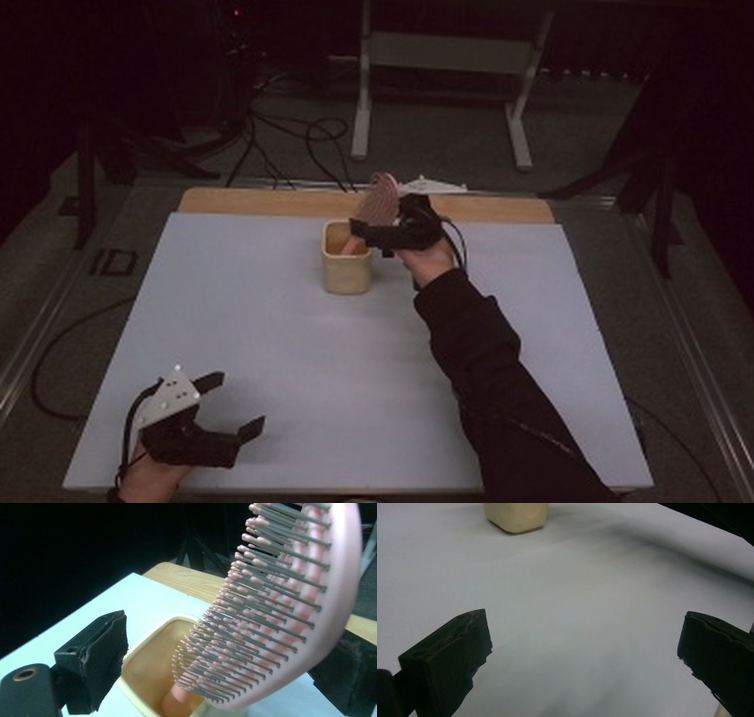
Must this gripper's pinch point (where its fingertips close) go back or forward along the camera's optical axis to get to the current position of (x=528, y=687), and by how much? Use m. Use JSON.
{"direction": "forward", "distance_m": 0.032}

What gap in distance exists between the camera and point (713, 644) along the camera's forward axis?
69mm

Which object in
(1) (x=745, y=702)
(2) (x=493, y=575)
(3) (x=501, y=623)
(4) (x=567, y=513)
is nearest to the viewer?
(1) (x=745, y=702)

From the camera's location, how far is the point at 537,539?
0.992 ft

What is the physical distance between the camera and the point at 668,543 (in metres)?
0.368

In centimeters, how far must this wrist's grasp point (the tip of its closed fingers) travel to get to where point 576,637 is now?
7.4

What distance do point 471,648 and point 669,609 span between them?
22.9 centimetres

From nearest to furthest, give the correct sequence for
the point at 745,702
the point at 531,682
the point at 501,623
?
the point at 745,702, the point at 531,682, the point at 501,623

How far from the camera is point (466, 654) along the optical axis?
69 mm

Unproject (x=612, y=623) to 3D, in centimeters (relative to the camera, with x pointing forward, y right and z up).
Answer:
(20.4, 4.9, -1.4)

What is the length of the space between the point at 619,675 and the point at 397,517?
1.207ft

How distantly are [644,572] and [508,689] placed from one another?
239 millimetres

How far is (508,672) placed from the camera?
15.1cm

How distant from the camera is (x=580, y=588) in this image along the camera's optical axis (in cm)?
23.6

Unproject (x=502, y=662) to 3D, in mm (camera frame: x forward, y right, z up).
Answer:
(156, -52, -42)

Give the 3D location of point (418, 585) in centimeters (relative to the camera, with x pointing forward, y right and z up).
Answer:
(19.7, -15.2, 2.5)

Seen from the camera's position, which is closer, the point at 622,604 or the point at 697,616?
the point at 697,616

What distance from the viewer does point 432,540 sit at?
10.05 inches

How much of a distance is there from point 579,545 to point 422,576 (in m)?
0.214

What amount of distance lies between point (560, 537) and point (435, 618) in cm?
22.1

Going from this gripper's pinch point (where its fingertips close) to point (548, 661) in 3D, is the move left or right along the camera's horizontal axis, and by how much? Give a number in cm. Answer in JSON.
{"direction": "left", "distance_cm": 2.4}

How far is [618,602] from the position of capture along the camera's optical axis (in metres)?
0.229

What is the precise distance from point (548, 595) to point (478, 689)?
0.116m

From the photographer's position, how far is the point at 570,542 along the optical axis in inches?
12.21

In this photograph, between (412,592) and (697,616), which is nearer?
(697,616)

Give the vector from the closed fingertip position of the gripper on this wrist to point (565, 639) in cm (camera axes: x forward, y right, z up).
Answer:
(6.7, -0.9, -2.0)

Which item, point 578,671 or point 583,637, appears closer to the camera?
point 578,671
